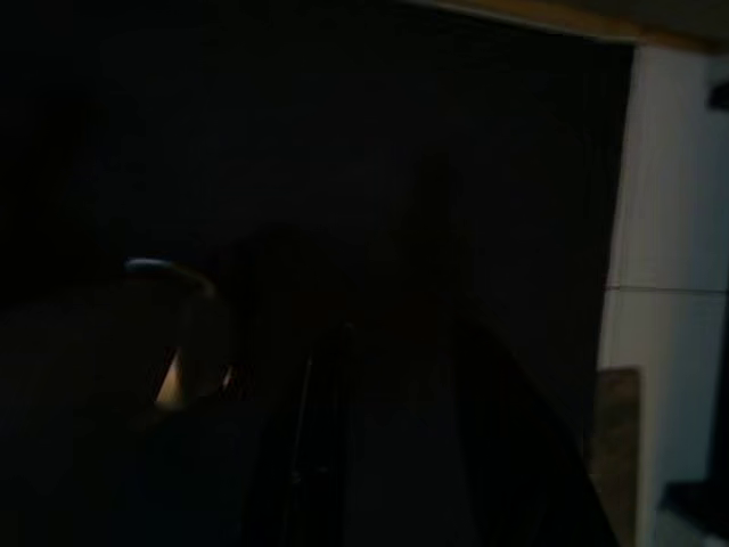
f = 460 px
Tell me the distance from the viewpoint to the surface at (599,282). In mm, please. 734
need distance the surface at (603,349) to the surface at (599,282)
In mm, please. 109
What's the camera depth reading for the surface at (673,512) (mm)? 768
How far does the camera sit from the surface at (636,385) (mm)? 754
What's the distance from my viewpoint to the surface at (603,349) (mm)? 738
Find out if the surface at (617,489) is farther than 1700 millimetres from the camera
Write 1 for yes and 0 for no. 0
